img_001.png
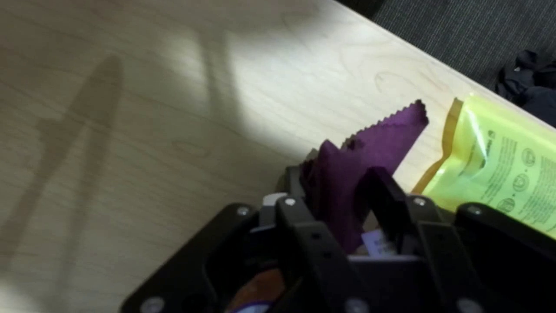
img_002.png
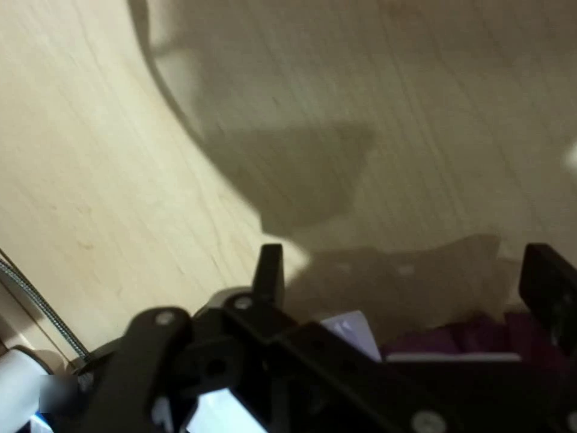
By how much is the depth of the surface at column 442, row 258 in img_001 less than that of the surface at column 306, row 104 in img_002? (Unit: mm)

98

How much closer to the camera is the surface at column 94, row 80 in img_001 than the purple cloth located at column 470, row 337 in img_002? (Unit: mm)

39

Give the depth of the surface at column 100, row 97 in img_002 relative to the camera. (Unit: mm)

245

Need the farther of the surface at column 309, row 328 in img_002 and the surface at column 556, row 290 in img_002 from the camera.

surface at column 556, row 290 in img_002

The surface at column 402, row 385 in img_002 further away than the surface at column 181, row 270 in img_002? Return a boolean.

False

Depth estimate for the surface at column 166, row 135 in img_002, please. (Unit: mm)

235

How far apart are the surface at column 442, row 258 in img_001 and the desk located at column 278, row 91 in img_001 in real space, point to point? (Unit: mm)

110

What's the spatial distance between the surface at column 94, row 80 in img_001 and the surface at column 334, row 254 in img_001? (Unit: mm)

141

